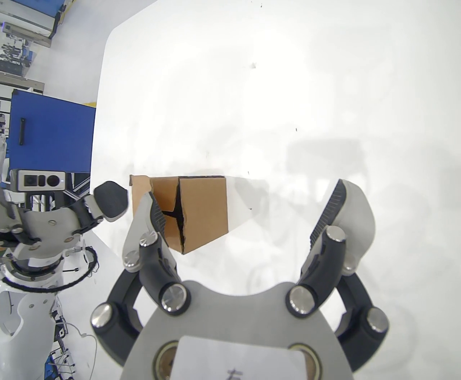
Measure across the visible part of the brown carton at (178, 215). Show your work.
Actual size ≈ 7.9 cm
Opposite edges: (178, 251), (179, 176)
Apparent size = sqrt((179 - 178)^2 + (251 - 176)^2) = 75 px
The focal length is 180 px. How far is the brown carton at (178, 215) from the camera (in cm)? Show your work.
Distance = focal length * actual size / apparent size = 180 * 7.9 / 75 = 19.0 cm
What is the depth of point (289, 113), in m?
0.198
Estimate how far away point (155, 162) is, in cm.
33.1
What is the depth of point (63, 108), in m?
0.878
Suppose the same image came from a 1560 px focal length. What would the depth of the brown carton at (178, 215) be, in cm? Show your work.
Distance = focal length * actual size / apparent size = 1560 * 7.9 / 75 = 164.3 cm
